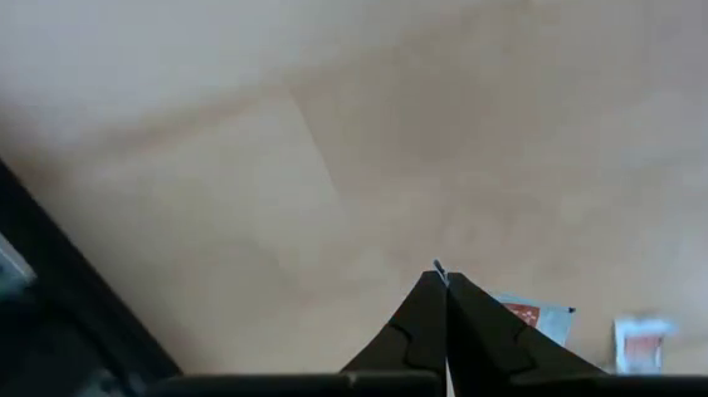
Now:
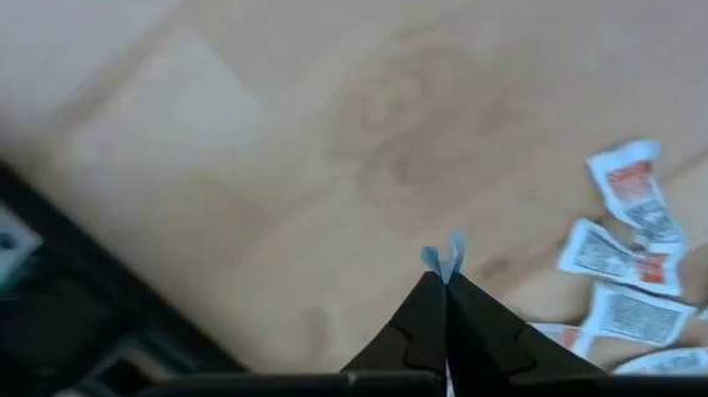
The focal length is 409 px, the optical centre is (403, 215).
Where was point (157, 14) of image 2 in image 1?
[261, 83]
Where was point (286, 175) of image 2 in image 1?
[338, 267]
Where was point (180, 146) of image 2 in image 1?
[233, 212]
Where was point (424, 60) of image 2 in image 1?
[515, 208]
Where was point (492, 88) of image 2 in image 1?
[563, 247]
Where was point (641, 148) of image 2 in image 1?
[659, 324]
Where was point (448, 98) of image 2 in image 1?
[521, 245]
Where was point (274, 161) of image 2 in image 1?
[331, 252]
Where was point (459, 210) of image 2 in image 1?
hidden
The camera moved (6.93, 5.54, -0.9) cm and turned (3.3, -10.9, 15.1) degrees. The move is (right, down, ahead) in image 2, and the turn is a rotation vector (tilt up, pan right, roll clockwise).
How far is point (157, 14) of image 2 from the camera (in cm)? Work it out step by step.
Match in image 1: (261, 83)
Lens distortion: small
With the camera's turn undone = (261, 83) rotated by (-3.3, 10.9, -15.1) degrees = (320, 143)
Disparity in x = 320 - 157 = 163 px
Pixels from centre = 320 - 403 = -83 px
Depth = (focal length * move right - pixels from centre * move ahead) / disparity = (409 * 6.93 - (-83) * (-0.9)) / 163 = (2834.37 - 74.7) / 163 = 2759.67 / 163 = 16.9 cm
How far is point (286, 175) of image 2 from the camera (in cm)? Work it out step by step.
Match in image 1: (338, 267)
Lens distortion: small
With the camera's turn undone = (338, 267) rotated by (-3.3, 10.9, -15.1) degrees = (434, 295)
Disparity in x = 434 - 286 = 148 px
Pixels from centre = 434 - 403 = 31 px
Depth = (focal length * move right - pixels from centre * move ahead) / disparity = (409 * 6.93 - 31 * (-0.9)) / 148 = (2834.37 - (-27.9)) / 148 = 2862.27 / 148 = 19.3 cm
